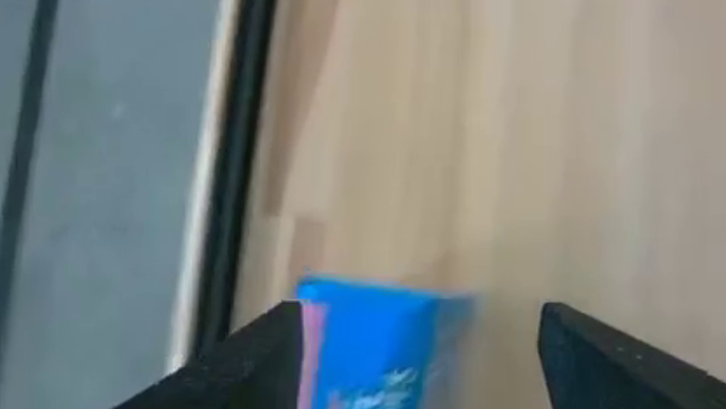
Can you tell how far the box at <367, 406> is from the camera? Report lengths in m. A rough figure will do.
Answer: Approximately 0.15 meters.
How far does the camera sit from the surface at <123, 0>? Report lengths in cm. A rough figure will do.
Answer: Approximately 147 centimeters.
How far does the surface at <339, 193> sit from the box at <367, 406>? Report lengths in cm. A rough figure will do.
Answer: Approximately 16 centimeters.
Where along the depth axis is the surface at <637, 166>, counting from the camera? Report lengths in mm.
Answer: Approximately 259 millimeters.
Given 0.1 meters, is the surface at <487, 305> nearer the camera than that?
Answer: No.
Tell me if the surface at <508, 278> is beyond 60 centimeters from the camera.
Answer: No.
